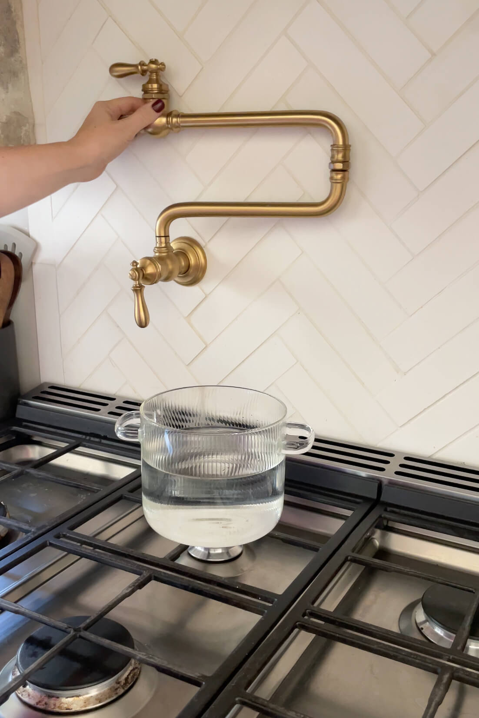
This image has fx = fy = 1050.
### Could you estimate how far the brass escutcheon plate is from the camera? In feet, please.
roughly 5 ft

